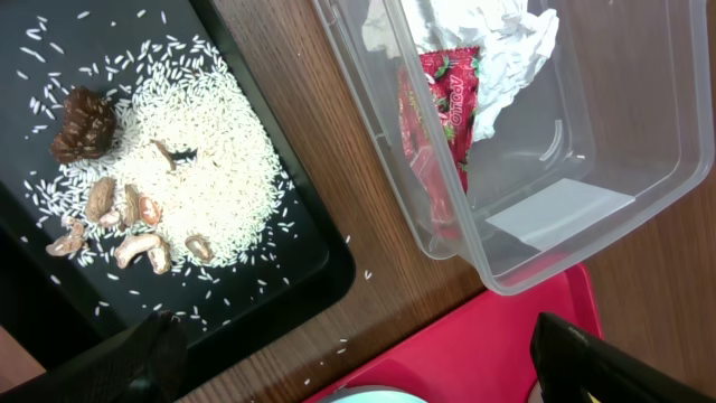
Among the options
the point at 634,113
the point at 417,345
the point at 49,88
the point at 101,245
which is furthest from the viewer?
the point at 417,345

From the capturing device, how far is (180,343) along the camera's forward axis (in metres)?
0.095

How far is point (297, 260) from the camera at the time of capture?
0.908 feet

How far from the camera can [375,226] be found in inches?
11.51

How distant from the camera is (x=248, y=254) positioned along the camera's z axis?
0.264m

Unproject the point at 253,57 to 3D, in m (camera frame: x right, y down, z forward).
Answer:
(-0.071, -0.097, 0.241)

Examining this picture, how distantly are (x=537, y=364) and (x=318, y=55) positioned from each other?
0.228 m

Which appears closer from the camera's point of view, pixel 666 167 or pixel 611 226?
pixel 611 226

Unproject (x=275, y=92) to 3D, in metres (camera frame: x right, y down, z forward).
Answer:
(-0.058, -0.076, 0.250)

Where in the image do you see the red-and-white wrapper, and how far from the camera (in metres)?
[449,101], 0.259 metres

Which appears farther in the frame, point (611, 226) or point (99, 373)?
point (611, 226)

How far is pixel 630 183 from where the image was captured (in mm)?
261

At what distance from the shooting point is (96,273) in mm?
237

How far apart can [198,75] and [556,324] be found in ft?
0.776

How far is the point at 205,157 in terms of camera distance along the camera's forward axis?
0.793 feet

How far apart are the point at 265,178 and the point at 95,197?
0.342ft

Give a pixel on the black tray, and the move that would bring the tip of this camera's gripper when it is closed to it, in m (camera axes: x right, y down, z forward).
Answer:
[46,258], offset (-0.197, 0.001, 0.132)

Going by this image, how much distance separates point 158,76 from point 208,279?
5.46 inches

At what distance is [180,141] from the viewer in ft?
0.773
